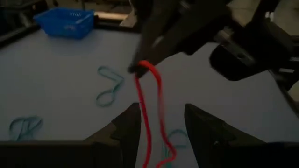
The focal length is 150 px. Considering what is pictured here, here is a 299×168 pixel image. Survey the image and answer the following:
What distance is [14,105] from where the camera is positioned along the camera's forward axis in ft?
0.90

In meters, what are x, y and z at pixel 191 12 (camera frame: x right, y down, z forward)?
(0.029, -0.052, 0.108)

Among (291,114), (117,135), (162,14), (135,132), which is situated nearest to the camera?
(117,135)

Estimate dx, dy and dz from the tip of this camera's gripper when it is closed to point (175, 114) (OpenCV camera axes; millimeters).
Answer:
(35, 33, 165)

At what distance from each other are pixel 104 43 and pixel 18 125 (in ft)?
0.99

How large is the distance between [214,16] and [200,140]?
8.5cm

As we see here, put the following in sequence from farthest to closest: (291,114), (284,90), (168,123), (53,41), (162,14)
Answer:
(53,41)
(284,90)
(291,114)
(168,123)
(162,14)

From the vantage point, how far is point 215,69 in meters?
0.16

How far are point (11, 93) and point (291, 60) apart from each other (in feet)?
2.51

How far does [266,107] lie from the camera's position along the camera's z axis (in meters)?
0.29

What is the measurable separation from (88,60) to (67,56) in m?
0.07

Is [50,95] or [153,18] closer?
[153,18]

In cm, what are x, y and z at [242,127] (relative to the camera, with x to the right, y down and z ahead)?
(15.7, 7.3, 25.7)

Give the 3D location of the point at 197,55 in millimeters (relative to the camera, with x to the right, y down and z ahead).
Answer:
(133, -85, 429)

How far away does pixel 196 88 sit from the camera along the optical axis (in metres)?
0.33

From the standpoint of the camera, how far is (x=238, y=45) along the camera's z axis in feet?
0.43

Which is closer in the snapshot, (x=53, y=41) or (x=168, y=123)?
(x=168, y=123)

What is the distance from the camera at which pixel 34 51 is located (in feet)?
1.37

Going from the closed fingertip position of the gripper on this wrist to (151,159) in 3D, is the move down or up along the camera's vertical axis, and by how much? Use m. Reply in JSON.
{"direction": "down", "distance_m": 0.086}

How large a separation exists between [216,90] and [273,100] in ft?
0.38

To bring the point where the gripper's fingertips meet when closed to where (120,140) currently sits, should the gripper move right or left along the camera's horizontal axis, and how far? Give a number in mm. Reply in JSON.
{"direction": "left", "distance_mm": 22}

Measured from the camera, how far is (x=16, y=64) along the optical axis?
36.7 cm

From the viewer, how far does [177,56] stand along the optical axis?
1.380ft

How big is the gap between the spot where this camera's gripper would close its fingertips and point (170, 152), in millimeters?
139

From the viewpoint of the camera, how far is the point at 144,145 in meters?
0.23

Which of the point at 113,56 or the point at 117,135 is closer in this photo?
the point at 117,135

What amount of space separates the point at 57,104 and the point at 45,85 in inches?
2.77
